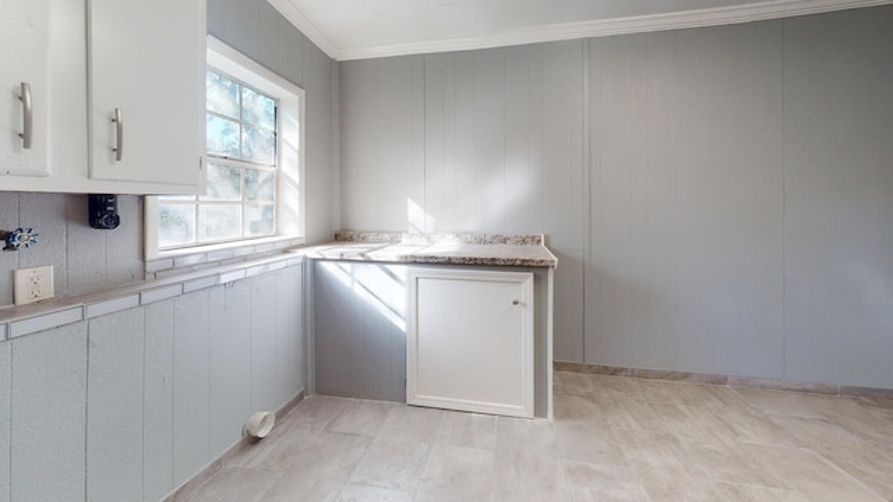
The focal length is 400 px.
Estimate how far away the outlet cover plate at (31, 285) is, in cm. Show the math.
Endpoints: (13, 285), (54, 285)
True size ~ 12.6 cm
Size in pixels = 54 - 13 = 41 px
Depth = focal length * true size / size in pixels = 400 * 12.6 / 41 = 122.9 cm
